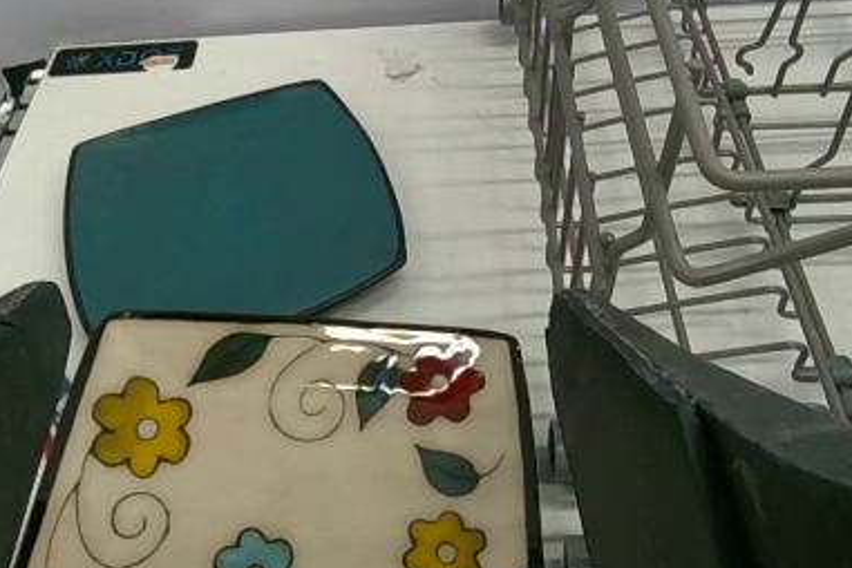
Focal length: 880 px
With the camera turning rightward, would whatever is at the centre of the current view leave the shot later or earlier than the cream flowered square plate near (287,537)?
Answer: Later
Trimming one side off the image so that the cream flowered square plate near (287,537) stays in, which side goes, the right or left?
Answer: Right
